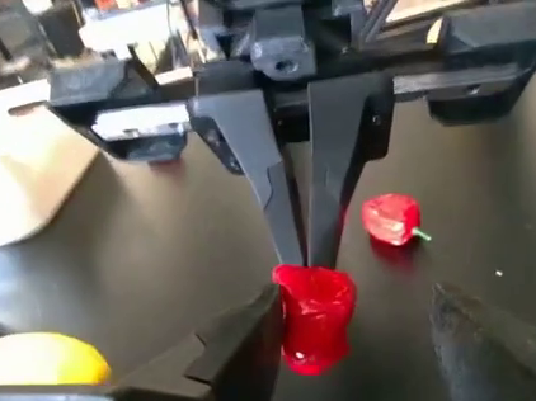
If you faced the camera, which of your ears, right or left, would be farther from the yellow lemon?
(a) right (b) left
b
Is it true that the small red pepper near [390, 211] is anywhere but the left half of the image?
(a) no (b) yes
b
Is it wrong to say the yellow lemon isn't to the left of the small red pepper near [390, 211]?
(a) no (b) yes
b
